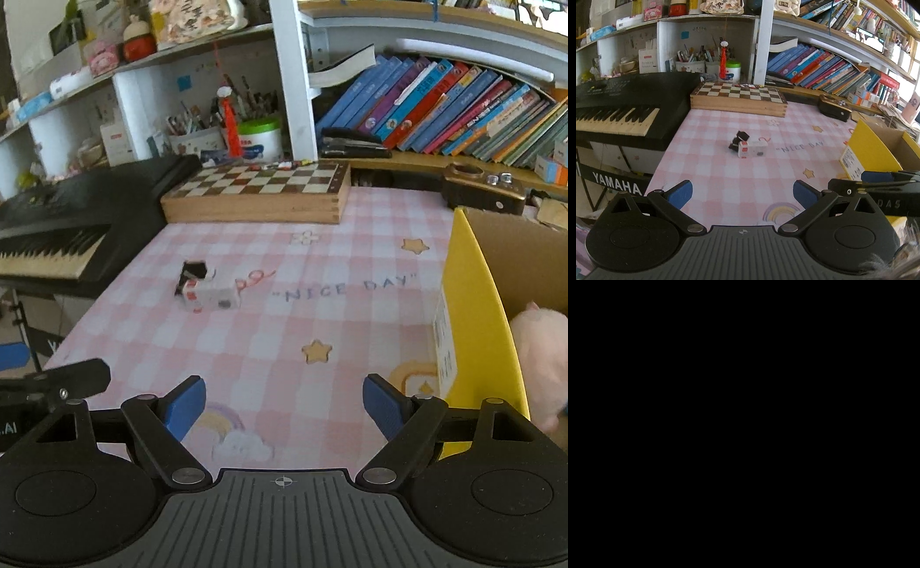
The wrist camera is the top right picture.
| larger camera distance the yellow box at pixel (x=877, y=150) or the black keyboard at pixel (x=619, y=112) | The black keyboard |
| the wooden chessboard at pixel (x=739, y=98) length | 28 centimeters |
